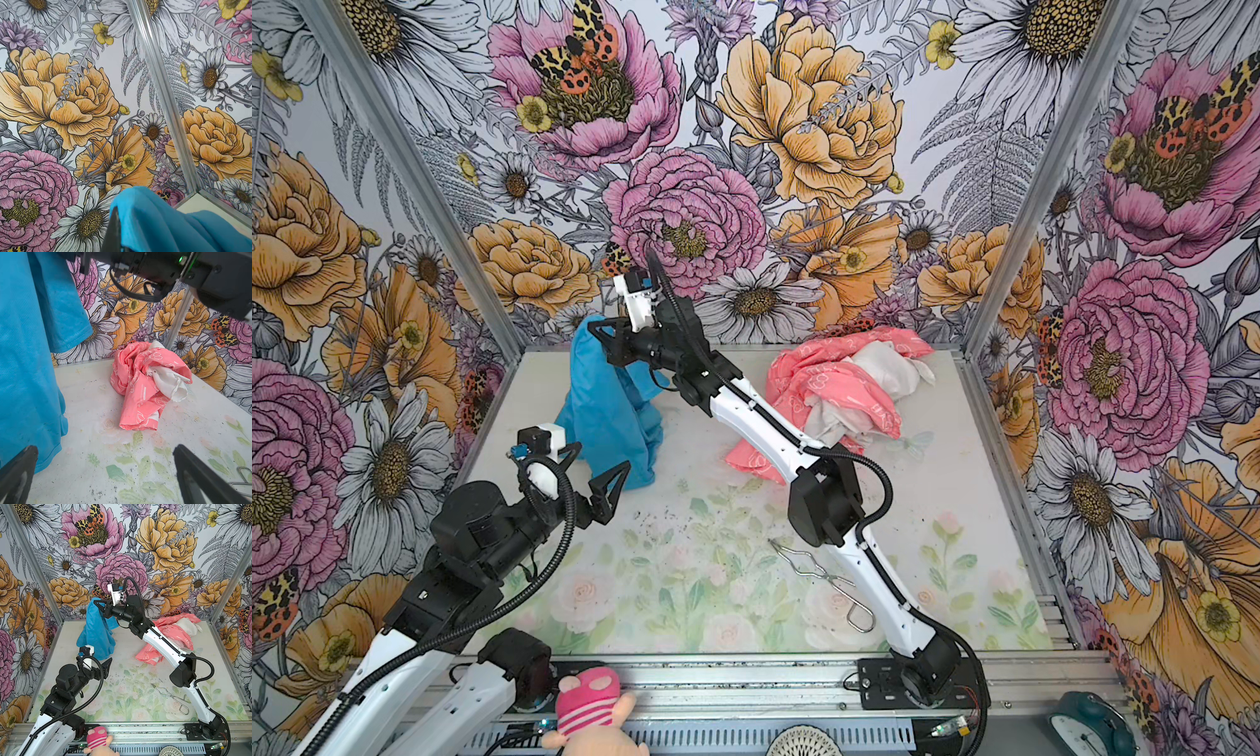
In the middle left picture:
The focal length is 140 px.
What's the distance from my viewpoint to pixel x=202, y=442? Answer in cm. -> 48.6 cm
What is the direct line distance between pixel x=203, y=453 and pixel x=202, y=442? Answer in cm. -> 3.4 cm
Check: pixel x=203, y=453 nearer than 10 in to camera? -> no
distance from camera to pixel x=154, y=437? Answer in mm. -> 452 mm
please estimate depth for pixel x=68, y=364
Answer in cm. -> 64.0 cm
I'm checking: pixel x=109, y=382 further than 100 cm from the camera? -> no
